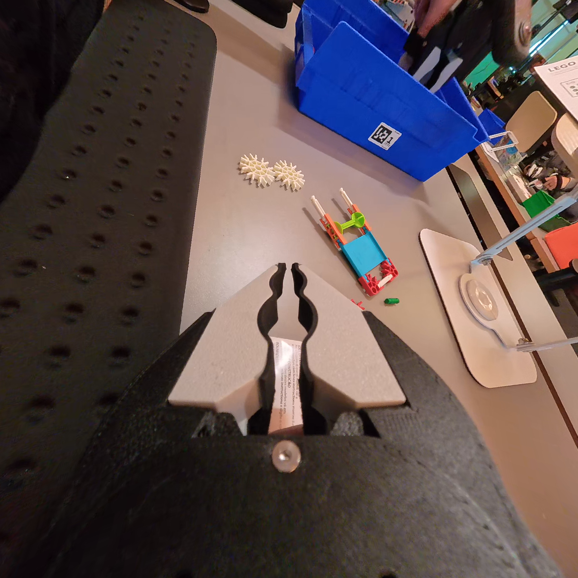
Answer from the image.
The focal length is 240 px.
[INFO] closest between the grey table at column 250, row 237 and the small built model at column 356, row 243: grey table
[INFO] true distance the grey table at column 250, row 237 to pixel column 428, row 311 (cm): 23.0
[INFO] pixel column 287, row 374 camera range (cm): 18.0
[INFO] pixel column 442, row 336 / the small built model at column 356, row 243 distance (cm): 14.9
[INFO] pixel column 221, row 267 camera distance (cm): 19.1
[INFO] camera-nearest of pixel column 442, row 336 and pixel column 541, row 100: pixel column 442, row 336
